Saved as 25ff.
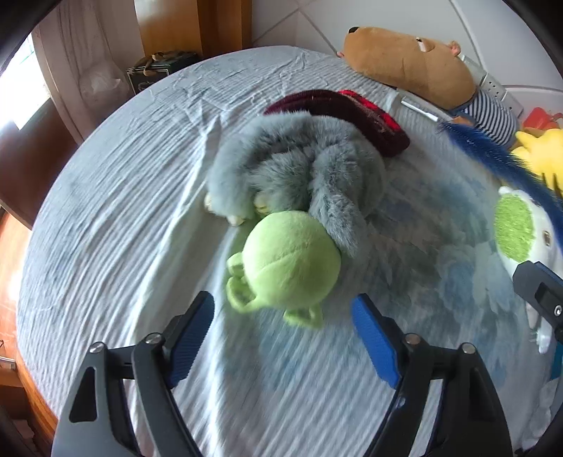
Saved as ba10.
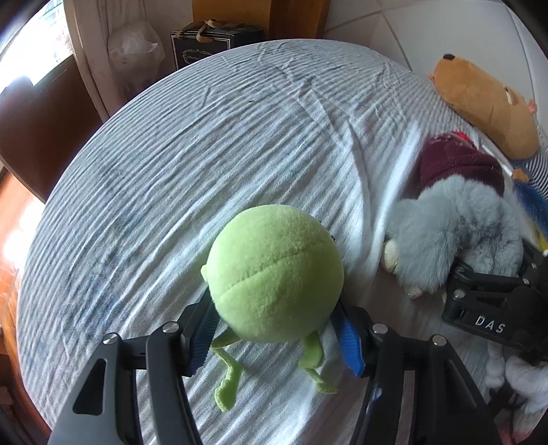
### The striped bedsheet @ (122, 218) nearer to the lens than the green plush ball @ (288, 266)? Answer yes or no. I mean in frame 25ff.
No.

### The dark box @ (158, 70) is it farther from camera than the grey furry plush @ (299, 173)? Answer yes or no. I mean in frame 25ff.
Yes.

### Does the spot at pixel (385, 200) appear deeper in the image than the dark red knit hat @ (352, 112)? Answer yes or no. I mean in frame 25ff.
Yes.

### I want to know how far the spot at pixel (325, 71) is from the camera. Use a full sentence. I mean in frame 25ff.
The distance between the lens and the spot at pixel (325, 71) is 35.2 cm.

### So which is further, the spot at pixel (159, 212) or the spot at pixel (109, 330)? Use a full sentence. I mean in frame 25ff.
Between the spot at pixel (159, 212) and the spot at pixel (109, 330), the greater distance from the camera belongs to the spot at pixel (159, 212).

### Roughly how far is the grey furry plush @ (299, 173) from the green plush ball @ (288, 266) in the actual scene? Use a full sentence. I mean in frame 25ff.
The estimated distance from the green plush ball @ (288, 266) to the grey furry plush @ (299, 173) is 6.4 cm.

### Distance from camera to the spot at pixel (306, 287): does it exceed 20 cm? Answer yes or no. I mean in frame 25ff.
No.

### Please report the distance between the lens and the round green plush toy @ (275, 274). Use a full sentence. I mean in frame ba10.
From where the picture was taken, the round green plush toy @ (275, 274) is about 7.9 cm away.

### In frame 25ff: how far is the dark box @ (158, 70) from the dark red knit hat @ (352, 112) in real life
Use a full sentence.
The dark red knit hat @ (352, 112) and the dark box @ (158, 70) are 61.5 cm apart.

